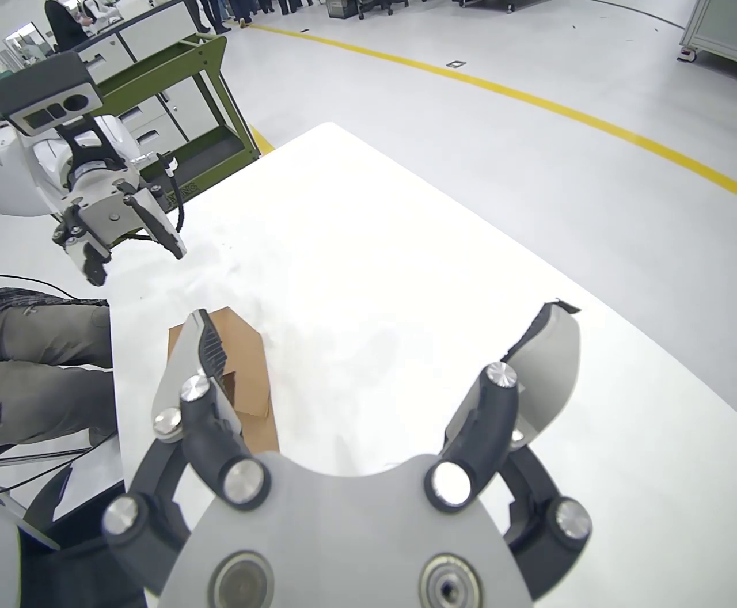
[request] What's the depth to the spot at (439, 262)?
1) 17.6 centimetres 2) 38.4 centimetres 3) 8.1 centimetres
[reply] 2) 38.4 centimetres
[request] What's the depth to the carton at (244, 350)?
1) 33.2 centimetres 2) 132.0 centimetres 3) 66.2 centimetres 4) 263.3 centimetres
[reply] 1) 33.2 centimetres
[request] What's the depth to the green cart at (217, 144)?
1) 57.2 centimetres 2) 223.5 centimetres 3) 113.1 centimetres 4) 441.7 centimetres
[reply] 3) 113.1 centimetres
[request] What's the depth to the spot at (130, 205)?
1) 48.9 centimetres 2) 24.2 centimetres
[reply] 2) 24.2 centimetres
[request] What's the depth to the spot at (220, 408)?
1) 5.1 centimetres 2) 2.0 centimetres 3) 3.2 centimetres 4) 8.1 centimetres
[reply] 4) 8.1 centimetres
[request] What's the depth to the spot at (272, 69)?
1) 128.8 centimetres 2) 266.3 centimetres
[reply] 2) 266.3 centimetres
